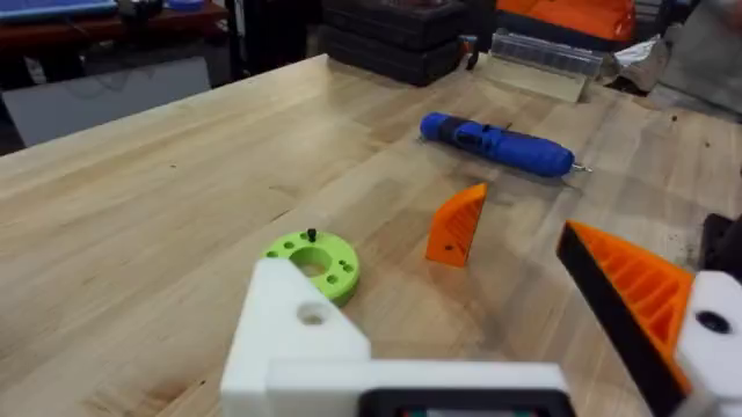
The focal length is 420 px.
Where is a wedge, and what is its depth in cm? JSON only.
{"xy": [456, 226], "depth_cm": 38.6}
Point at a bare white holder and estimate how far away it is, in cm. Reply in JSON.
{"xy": [295, 336], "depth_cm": 10.2}
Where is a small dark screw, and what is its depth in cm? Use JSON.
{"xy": [310, 235], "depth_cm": 39.1}
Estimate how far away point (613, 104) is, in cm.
79.5
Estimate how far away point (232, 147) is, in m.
0.557
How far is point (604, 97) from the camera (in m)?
0.826
